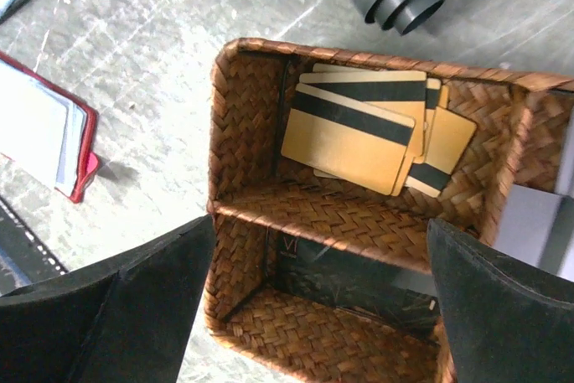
end effector tip to the wicker basket @ x=314, y=341 distance: 0.134 m
the red card holder @ x=87, y=165 lateral displacement from the jaws: Left by 0.236 m
the red card holder @ x=87, y=165 forward offset from fingertips along the approach axis: 0.157 m
